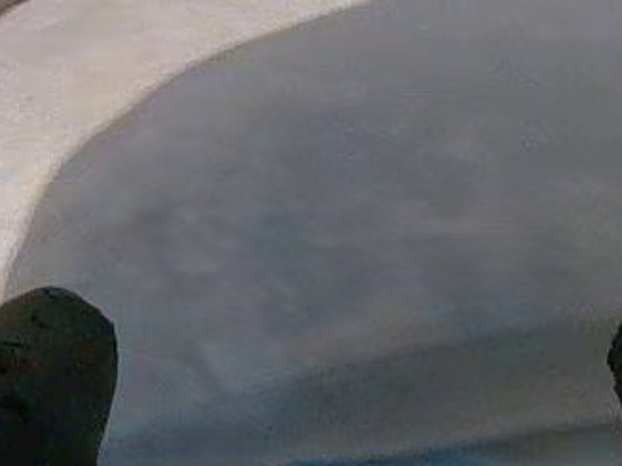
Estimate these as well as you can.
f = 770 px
Of the surface at column 473, row 0 and the surface at column 505, row 80, the one nearer the lens is the surface at column 505, row 80.
As far as I can tell, the surface at column 607, row 203 is 21.4 cm from the camera.
The range from the camera to the surface at column 461, row 292 is 21.1 cm.
The camera is separated from the surface at column 384, row 436 by 23.6 cm.
The surface at column 397, row 165 is at a depth of 22.8 cm.
Measured from the camera, the surface at column 200, row 429 is 21.8 cm away.
In the real scene, the surface at column 607, row 203 and the surface at column 384, row 436 are separated by 9.5 cm, point to point.
